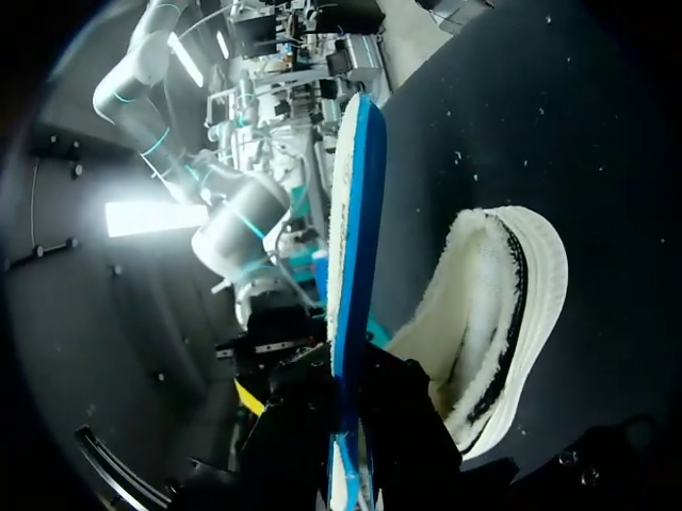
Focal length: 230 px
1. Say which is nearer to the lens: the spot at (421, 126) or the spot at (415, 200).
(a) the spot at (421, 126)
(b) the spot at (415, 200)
a
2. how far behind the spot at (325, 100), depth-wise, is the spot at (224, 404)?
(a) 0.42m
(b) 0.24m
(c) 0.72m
a
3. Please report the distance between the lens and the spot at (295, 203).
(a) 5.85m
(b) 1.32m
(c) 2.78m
c
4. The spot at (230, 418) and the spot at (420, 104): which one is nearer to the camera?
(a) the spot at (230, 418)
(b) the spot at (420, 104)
b
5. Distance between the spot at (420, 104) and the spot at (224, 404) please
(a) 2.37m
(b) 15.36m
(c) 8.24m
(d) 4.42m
d
